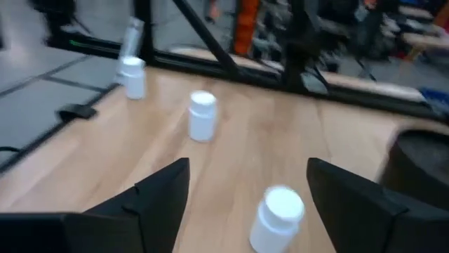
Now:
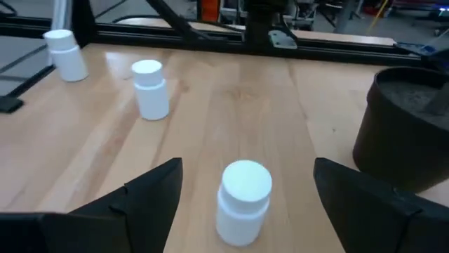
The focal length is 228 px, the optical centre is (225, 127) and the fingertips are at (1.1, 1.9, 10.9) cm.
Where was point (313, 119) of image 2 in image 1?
[337, 157]
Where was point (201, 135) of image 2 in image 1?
[239, 160]
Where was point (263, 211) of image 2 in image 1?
[292, 229]
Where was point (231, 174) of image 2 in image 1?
[272, 196]
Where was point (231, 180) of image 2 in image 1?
[271, 200]
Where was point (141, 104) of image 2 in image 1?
[192, 127]
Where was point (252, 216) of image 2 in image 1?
[284, 232]
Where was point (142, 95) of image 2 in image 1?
[195, 120]
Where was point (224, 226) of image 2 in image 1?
[256, 238]
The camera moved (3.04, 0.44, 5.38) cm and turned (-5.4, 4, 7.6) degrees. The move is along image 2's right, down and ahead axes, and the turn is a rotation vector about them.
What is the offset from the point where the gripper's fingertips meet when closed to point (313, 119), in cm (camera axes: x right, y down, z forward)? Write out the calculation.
In image 1: (337, 157)
Lens distortion: small
Without the rotation = (337, 157) rotated by (5.4, -4, -7.6) degrees = (319, 121)
Parallax in x = 319 − 313 = 6 px, too small to triangulate
Estimated depth ≈ 32.4 cm
Right of the camera = (x − centre x) × depth ÷ focal length = (313 − 225) × 32.4 ÷ 228 = 12.5 cm
Down from the camera = (y − centre y) × depth ÷ focal length = (119 − 127) × 32.4 ÷ 228 = -1.1 cm
From the fingertips = (right, down, depth) − fingertips = (12.5, -1.1, 32.4) − (1.1, 1.9, 10.9) = (11.4, -3.0, 21.5) cm
Between the fingers? no
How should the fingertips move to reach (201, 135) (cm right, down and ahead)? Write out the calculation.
In image 1: (239, 160)
Lens distortion: small
Without the rotation = (239, 160) rotated by (5.4, -4, -7.6) degrees = (226, 137)
Parallax in x = 226 − 201 = 25 px
Pixels from centre = 226 − 225 = 1 px
Depth = (focal length × move right − pixels from centre × move ahead) ÷ parallax = (228 × 3.04 − 1 × 5.38) ÷ 25 = (693.12 − 5.38) ÷ 25 = 687.74 ÷ 25 = 27.5 cm
Right of the camera = (x − centre x) × depth ÷ focal length = (201 − 225) × 27.5 ÷ 228 = -2.9 cm
Down from the camera = (y − centre y) × depth ÷ focal length = (135 − 127) × 27.5 ÷ 228 = 1.0 cm
From the fingertips = (right, down, depth) − fingertips = (-2.9, 1.0, 27.5) − (1.1, 1.9, 10.9) = (-4.0, -0.9, 16.6) cm
Between the fingers? no
